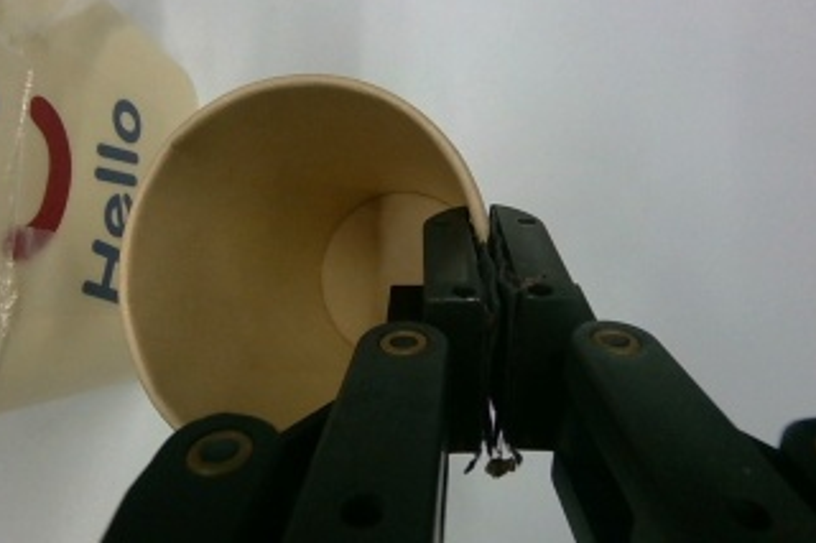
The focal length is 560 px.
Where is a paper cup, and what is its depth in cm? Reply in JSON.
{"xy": [304, 177], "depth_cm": 16.3}
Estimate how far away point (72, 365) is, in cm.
17.1
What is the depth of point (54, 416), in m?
0.23
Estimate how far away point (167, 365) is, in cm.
11.4
